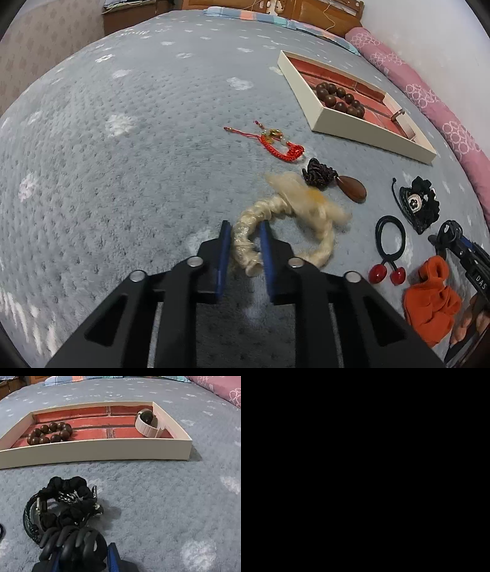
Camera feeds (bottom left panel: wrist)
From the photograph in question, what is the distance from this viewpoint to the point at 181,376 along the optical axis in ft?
4.386

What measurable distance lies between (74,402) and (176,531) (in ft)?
1.910

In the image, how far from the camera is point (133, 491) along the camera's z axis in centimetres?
20.5

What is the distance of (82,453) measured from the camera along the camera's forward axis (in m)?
0.246

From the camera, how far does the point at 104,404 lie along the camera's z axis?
0.432 m

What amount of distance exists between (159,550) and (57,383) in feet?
5.051

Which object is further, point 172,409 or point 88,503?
point 172,409

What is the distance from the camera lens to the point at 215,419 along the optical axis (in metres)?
0.457

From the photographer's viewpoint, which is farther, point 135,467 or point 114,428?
point 114,428

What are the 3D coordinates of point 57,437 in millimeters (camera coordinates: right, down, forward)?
(-108, -68, 294)

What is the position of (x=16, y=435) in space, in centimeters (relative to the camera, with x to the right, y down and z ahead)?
(-22.5, -9.5, 33.8)

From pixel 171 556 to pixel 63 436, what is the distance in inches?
10.38

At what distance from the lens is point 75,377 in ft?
4.360

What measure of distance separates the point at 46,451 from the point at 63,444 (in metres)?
0.030

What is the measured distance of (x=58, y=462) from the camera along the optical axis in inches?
9.94

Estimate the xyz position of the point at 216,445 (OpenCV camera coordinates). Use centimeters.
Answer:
(19.5, -6.4, 31.2)

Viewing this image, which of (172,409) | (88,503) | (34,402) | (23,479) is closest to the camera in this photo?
(88,503)

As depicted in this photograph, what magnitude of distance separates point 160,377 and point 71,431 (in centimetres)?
135.8

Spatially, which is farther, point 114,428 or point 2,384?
point 2,384

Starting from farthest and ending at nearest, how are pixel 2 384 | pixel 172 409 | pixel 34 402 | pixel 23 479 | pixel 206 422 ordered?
pixel 2 384 → pixel 34 402 → pixel 172 409 → pixel 206 422 → pixel 23 479

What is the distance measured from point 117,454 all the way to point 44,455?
107 mm

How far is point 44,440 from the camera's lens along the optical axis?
0.939ft

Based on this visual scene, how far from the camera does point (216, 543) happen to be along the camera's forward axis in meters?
0.142
